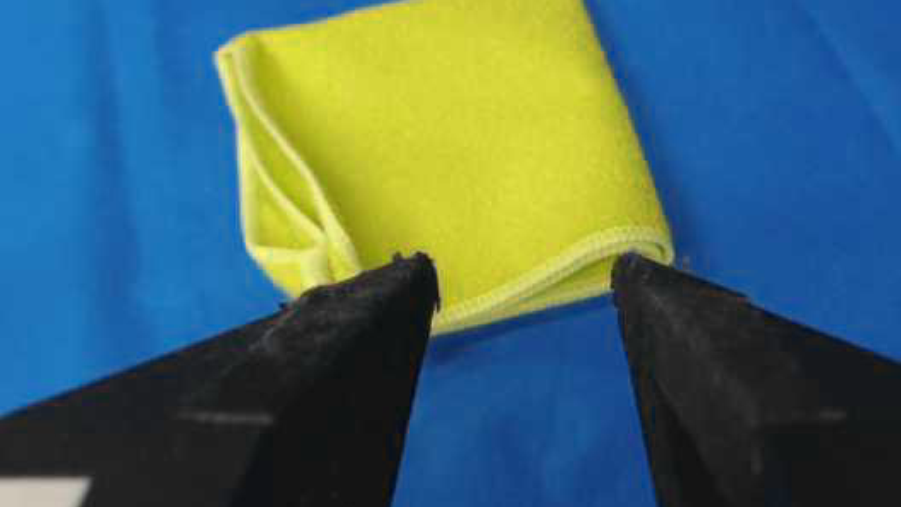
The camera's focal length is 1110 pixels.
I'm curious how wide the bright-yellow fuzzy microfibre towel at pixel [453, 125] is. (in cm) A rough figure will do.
Best guess: 14cm.

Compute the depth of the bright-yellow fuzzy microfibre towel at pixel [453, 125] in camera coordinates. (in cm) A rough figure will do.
Depth: 41cm.

